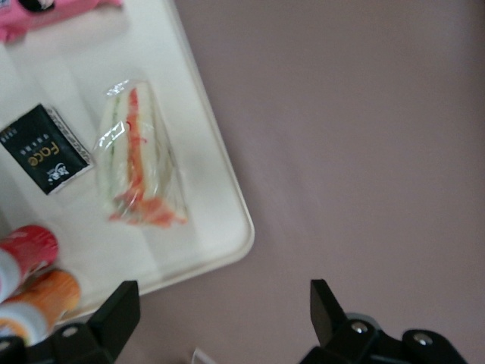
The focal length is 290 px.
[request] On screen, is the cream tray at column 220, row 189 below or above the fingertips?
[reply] above
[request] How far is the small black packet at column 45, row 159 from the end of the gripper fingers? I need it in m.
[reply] 0.231
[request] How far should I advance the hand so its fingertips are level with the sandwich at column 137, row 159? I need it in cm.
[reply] 8.5
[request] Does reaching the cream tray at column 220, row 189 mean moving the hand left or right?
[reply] left
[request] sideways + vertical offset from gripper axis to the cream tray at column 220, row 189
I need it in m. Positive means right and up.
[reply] -0.020, 0.023
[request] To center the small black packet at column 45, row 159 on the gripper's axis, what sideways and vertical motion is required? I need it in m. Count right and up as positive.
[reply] -0.182, 0.059
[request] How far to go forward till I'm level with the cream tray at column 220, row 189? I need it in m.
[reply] 0.172
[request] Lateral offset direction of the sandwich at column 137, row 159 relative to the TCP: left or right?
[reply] left
